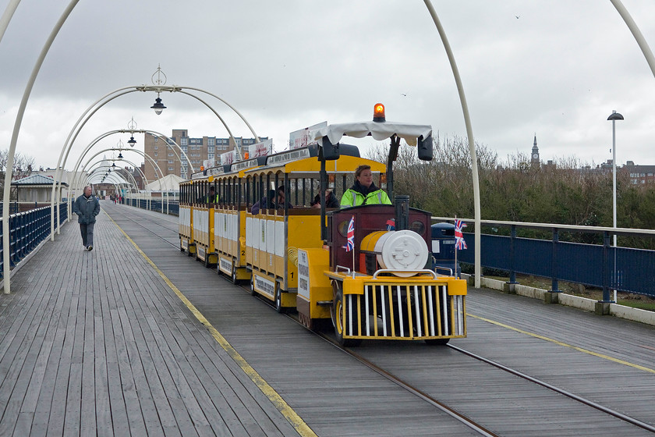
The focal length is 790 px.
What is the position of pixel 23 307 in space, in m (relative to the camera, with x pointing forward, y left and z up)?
(13.23, 5.11, -1.50)

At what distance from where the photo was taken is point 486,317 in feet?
41.3

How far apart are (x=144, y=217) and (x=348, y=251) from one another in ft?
195

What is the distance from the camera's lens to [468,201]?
27297 millimetres

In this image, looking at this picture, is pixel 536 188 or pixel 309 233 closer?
pixel 309 233

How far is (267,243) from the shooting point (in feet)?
45.1

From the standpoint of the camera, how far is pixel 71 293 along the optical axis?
1506 cm

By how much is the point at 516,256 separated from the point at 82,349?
30.1 feet

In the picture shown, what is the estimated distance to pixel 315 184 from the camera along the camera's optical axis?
1363 cm

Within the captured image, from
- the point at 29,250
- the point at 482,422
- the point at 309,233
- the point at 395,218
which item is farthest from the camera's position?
the point at 29,250

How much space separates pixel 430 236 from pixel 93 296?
281 inches

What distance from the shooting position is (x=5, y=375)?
8.20 m

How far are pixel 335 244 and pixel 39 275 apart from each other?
34.4 ft

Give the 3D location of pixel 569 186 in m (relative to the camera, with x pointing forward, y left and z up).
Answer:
(27.50, -8.45, 1.13)

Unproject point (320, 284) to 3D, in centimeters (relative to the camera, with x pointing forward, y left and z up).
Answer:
(1075, 9, -90)

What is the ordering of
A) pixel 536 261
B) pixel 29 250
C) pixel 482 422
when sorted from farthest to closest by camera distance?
1. pixel 29 250
2. pixel 536 261
3. pixel 482 422

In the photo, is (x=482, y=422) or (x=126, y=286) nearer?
(x=482, y=422)

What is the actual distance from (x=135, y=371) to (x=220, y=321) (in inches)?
140

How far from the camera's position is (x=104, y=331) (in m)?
10.9

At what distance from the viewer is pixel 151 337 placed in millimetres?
10453

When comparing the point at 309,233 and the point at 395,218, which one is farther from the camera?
the point at 309,233

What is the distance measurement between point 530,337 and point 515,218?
1696 centimetres

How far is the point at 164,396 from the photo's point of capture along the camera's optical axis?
24.2 ft
